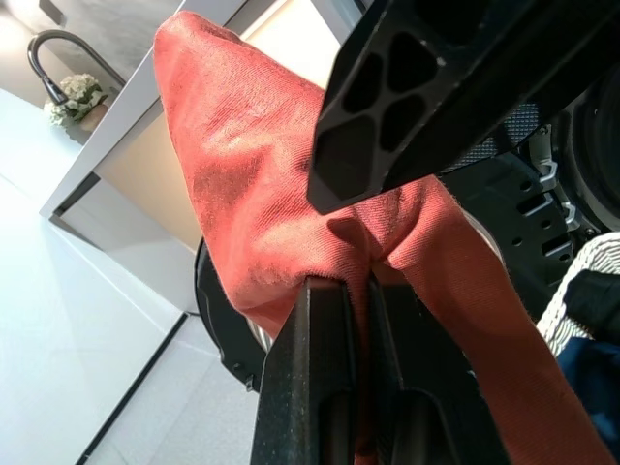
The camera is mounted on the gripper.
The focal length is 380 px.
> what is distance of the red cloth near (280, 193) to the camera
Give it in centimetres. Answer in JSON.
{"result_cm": 9.9}
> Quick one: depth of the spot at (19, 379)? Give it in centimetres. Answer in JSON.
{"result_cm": 138.9}
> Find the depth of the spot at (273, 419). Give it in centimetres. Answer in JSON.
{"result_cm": 6.3}
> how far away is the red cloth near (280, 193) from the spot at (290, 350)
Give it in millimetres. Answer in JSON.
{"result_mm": 42}
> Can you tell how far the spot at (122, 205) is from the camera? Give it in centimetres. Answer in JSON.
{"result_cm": 99.3}
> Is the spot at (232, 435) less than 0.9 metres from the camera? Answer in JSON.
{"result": false}
